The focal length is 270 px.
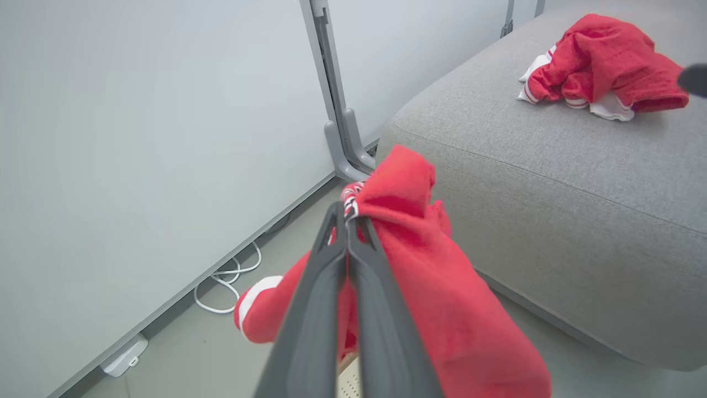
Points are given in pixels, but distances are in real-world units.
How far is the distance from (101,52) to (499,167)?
61.0 cm

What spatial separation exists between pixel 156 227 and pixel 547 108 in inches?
28.84

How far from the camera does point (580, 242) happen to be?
32.3 cm

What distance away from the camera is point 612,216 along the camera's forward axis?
0.969 feet

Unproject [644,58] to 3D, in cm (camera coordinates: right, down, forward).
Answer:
(35.0, -16.0, 30.4)

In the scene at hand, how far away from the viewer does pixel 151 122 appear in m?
0.468

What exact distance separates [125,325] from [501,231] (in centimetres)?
76.9

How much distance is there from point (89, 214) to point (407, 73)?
91.4 cm

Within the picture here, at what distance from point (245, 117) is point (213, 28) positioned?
6.83 inches

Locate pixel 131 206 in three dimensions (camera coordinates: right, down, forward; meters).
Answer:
(-0.416, 0.029, 0.492)

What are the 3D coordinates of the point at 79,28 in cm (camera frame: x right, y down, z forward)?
(-39.1, -23.2, 35.8)

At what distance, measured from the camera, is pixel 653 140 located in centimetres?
31.3

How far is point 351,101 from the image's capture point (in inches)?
31.66

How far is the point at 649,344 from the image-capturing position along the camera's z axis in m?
0.315

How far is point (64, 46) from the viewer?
0.354m

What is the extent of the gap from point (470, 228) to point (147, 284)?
2.175ft

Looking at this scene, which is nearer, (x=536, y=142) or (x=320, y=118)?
(x=536, y=142)

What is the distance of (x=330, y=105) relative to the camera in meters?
0.751

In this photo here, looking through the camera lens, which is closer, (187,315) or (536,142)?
(536,142)

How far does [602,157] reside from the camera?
12.58 inches

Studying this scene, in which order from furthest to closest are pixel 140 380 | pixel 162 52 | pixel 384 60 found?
pixel 384 60
pixel 140 380
pixel 162 52

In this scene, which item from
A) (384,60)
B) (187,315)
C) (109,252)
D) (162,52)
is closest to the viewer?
(162,52)

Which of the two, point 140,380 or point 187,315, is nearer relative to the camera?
point 140,380
